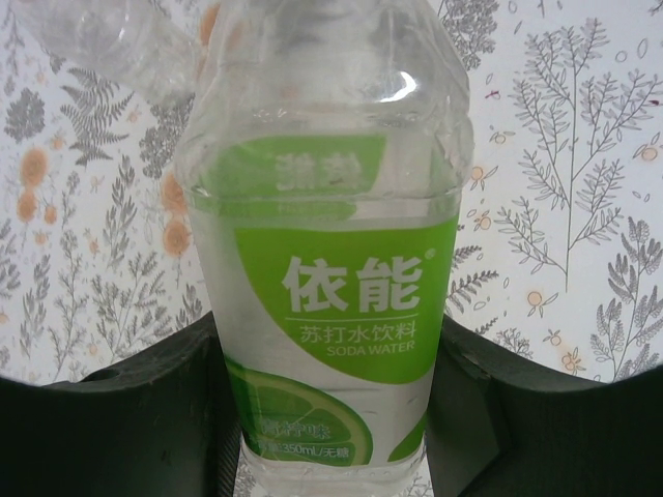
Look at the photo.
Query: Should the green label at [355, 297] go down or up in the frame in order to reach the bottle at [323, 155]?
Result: Up.
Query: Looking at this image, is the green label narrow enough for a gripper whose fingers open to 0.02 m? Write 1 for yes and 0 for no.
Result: 0
